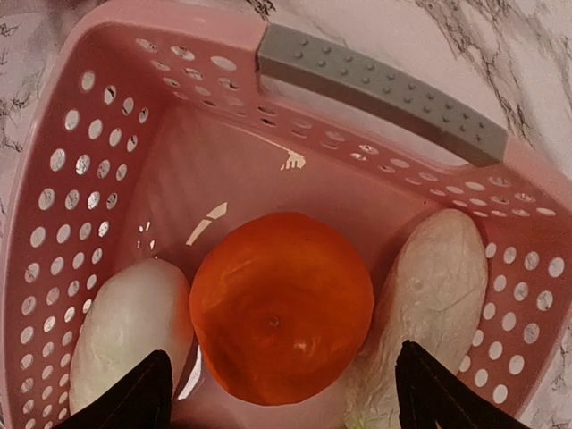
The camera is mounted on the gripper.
Looking at the image, how far left or right of the fingertips is the basket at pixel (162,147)? I need it in millimetres. Number only. Count right as positive. -63
My hand camera: how far up or down to the basket from my aim? I need it in millimetres. Number only. Count down as positive. -51
How far should I advance the hand so its fingertips are level with the basket? I need it in millimetres. Number only. 93
